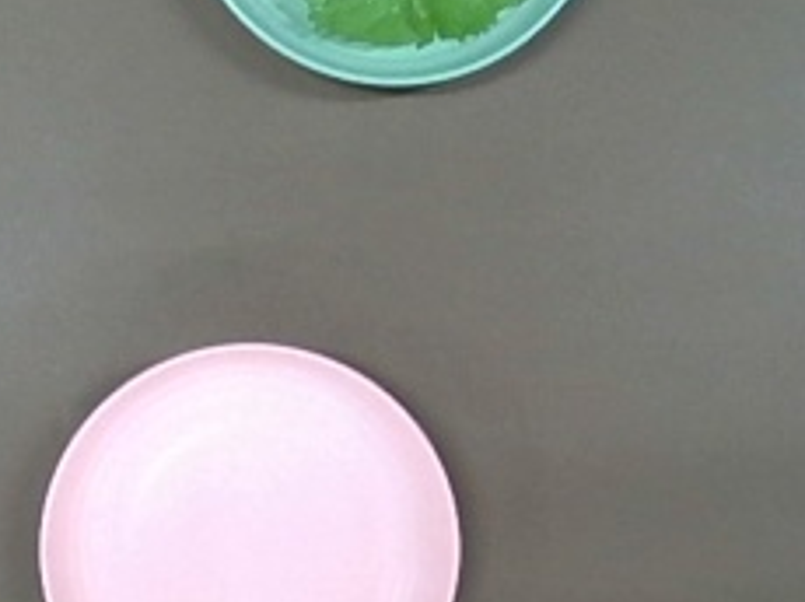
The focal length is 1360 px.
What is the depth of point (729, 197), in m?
0.66
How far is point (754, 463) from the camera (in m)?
0.67
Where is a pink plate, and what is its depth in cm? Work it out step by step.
Position in the image: (253, 516)
Endpoints: (43, 549), (456, 549)
Apparent span = 456 - 43 = 413 px
Actual span ≈ 19.8 cm
Distance = focal length · actual span / apparent span = 1360 · 19.8 / 413 = 65.2 cm
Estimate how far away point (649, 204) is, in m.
0.66
